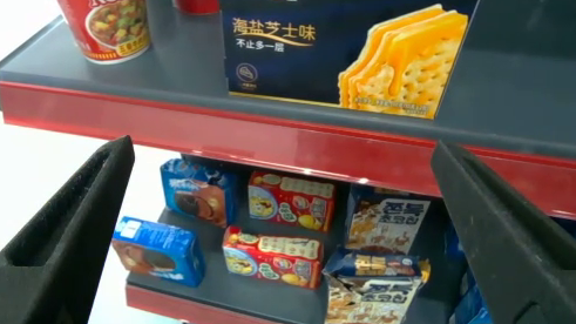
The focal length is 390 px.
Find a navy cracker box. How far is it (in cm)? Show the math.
Position in the image: (347, 26)
Edges: (224, 37), (463, 37)
Span in the image = 463 − 224 = 239 px
Real span ≈ 15.4 cm
Depth = focal length × real span ÷ span in the image = 390 × 15.4 ÷ 239 = 25.1 cm
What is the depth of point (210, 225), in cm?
67.5
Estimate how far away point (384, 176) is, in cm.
28.6
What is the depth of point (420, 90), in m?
0.261
